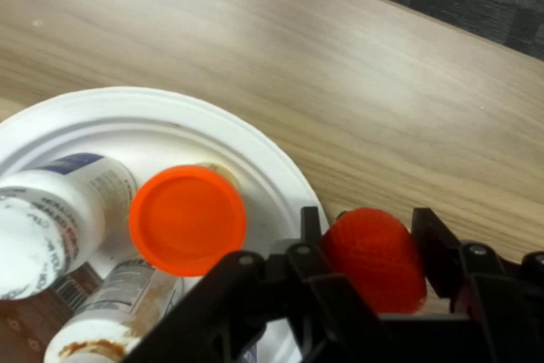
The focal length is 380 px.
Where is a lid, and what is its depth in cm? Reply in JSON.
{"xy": [187, 218], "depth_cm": 16.8}
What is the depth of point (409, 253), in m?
0.14
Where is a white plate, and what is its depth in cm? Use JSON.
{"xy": [153, 128], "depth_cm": 19.7}
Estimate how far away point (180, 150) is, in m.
0.21
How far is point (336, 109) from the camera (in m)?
0.22
